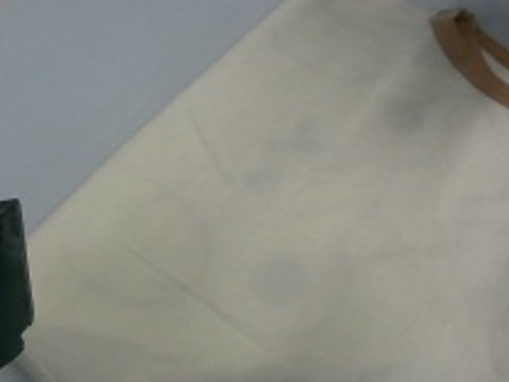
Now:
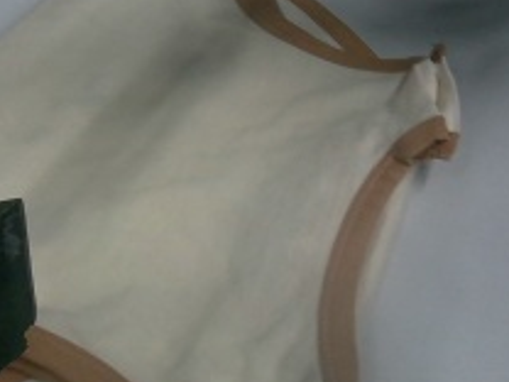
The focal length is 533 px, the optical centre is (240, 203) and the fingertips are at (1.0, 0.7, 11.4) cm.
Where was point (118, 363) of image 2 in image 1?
out of view
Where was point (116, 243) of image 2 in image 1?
[363, 313]
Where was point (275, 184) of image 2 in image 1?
out of view
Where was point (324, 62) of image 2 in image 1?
out of view
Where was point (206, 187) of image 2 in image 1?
[448, 260]
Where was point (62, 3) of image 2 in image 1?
[267, 35]
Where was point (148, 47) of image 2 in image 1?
[358, 93]
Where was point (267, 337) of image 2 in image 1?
out of view
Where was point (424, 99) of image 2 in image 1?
out of view
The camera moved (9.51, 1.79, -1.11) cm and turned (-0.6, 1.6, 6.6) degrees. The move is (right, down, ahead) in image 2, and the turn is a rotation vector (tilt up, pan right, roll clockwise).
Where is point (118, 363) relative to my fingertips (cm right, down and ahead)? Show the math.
Same point in image 1: out of view, so can't triangulate
Depth by eye: about 18.6 cm
Right of the camera = (x - centre x) * depth / focal length = (118 - 240) * 18.6 / 533 = -4.3 cm
Down from the camera = (y - centre y) * depth / focal length = (363 - 203) * 18.6 / 533 = 5.6 cm
Offset = (right, down, depth) - fingertips = (-4.3, 5.6, 18.6) - (1.0, 0.7, 11.4) = (-5.3, 4.9, 7.2) cm
Would closing now pinch that exact spot? no
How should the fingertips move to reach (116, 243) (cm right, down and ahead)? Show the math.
Same point in image 1: (363, 313)
Lens distortion: small
Corrected for the turn = (363, 313) rotated by (0.6, -1.6, -6.6) degrees = (359, 293)
Shift in x = 359 - 116 = 243 px
Pixels from centre = 359 - 240 = 119 px
Depth = (focal length * move right - pixels from centre * move ahead) / shift = (533 * 9.51 - 119 * (-1.11)) / 243 = (5068.83 - (-132.09)) / 243 = 5200.92 / 243 = 21.4 cm
Right of the camera = (x - centre x) * depth / focal length = (116 - 240) * 21.4 / 533 = -5.0 cm
Down from the camera = (y - centre y) * depth / focal length = (243 - 203) * 21.4 / 533 = 1.6 cm
Offset = (right, down, depth) - fingertips = (-5.0, 1.6, 21.4) - (1.0, 0.7, 11.4) = (-6.0, 0.9, 10.0) cm
Would closing now pinch that exact spot? no
